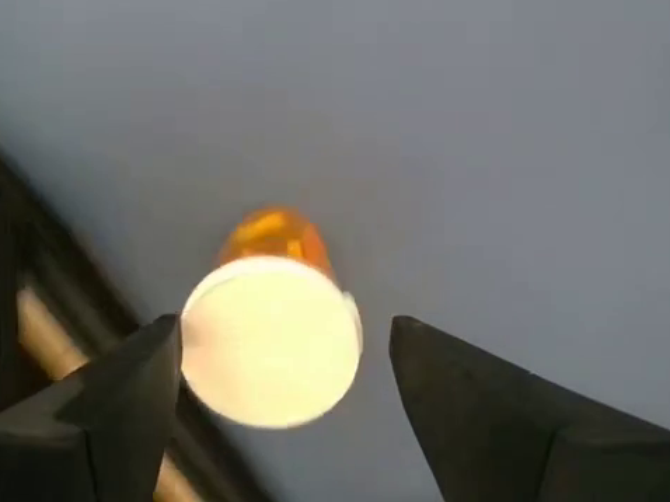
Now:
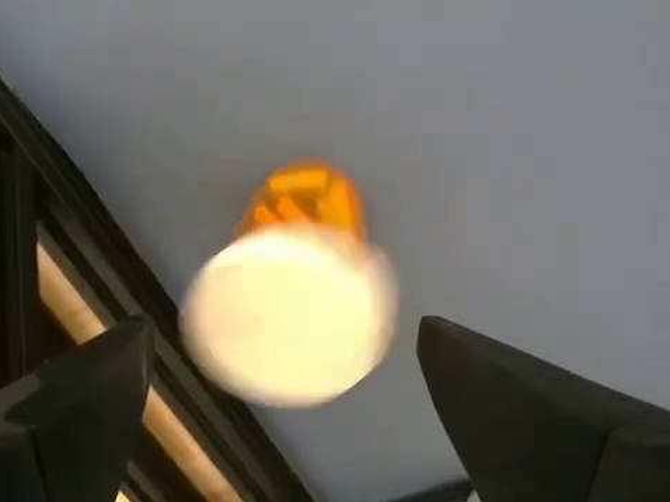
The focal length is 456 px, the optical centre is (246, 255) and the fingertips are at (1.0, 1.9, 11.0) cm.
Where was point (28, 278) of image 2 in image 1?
[9, 326]
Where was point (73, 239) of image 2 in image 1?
[57, 286]
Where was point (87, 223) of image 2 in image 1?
[71, 271]
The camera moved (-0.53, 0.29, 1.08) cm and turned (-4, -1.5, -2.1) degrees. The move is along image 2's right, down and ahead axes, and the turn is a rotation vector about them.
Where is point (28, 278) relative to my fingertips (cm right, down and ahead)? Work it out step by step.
In image 1: (9, 326)
Lens distortion: small
Without the rotation = (9, 326) rotated by (4, 1.5, 2.1) degrees = (24, 285)
Disparity in y = 285 − 278 = 7 px, too small to triangulate
Depth by eye ≈ 13.8 cm
Right of the camera = (x − centre x) × depth / focal length = (28 − 246) × 13.8 / 456 = -6.6 cm
Down from the camera = (y − centre y) × depth / focal length = (278 − 255) × 13.8 / 456 = 0.7 cm
From the fingertips = (right, down, depth) − fingertips = (-6.6, 0.7, 13.8) − (1.0, 1.9, 11.0) = (-7.6, -1.2, 2.8) cm
Between the fingers? no
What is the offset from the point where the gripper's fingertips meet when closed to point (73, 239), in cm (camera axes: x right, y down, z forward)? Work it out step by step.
In image 1: (57, 286)
Lens distortion: small
Without the rotation = (57, 286) rotated by (4, 1.5, 2.1) degrees = (71, 247)
Disparity in y = 247 − 239 = 8 px, too small to triangulate
Depth by eye ≈ 17.5 cm
Right of the camera = (x − centre x) × depth / focal length = (73 − 246) × 17.5 / 456 = -6.6 cm
Down from the camera = (y − centre y) × depth / focal length = (239 − 255) × 17.5 / 456 = -0.6 cm
From the fingertips = (right, down, depth) − fingertips = (-6.6, -0.6, 17.5) − (1.0, 1.9, 11.0) = (-7.6, -2.5, 6.5) cm
Between the fingers? no
